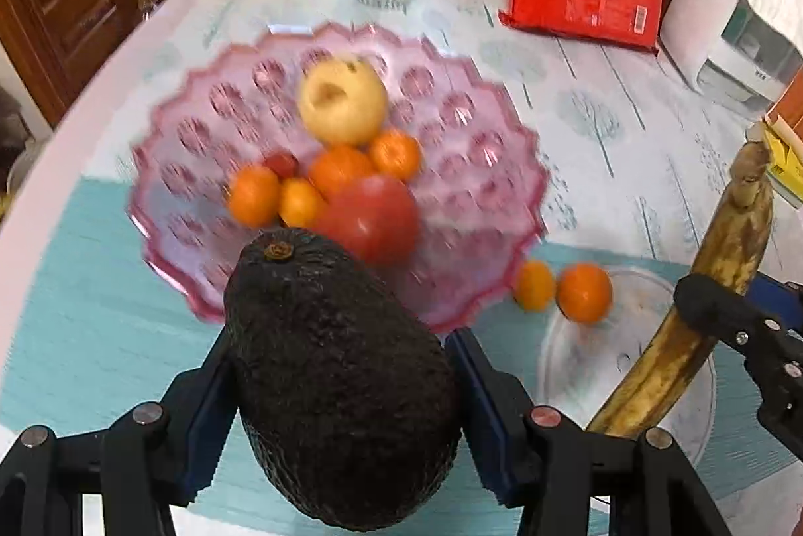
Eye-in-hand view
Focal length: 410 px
is the yellow apple at [342, 98] down or up from the dark avocado at [349, 395] in the photo? one word answer
up
Hey, quick question: would the yellow apple at [342, 98] be too wide for the gripper if the fingers open to 3 cm? Reply YES or NO.
YES
to bring the dark avocado at [349, 395] to the yellow apple at [342, 98], closer to camera or farther from camera?
farther
